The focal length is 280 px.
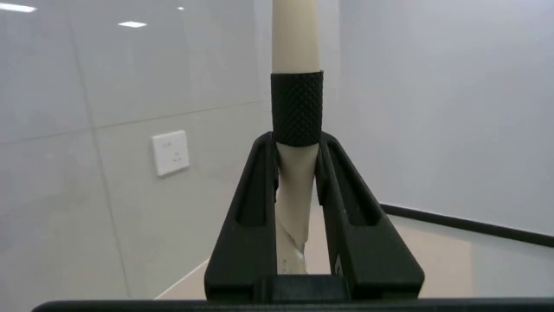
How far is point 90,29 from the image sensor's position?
40.0 centimetres

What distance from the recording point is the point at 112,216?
1.512ft

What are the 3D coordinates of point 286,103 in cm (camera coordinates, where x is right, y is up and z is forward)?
(0.4, 1.9, 9.2)

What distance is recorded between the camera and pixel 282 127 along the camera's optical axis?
3.76 inches

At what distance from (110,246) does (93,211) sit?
0.240ft

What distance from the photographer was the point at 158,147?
0.524m

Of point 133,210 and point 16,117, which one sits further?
point 133,210

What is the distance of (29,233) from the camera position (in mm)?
371

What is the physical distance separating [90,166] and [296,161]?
431 mm

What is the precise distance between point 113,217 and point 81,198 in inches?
2.46

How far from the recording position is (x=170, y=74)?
524 millimetres

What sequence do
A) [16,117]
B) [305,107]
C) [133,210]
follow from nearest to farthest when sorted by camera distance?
[305,107]
[16,117]
[133,210]

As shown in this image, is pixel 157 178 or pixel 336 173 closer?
pixel 336 173

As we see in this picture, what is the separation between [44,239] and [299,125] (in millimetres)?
455

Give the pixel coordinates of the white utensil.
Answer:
(294, 43)

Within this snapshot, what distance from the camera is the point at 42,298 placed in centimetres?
39.7

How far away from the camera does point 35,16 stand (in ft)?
1.140

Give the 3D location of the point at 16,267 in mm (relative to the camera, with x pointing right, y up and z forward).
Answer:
(-338, -139, 365)
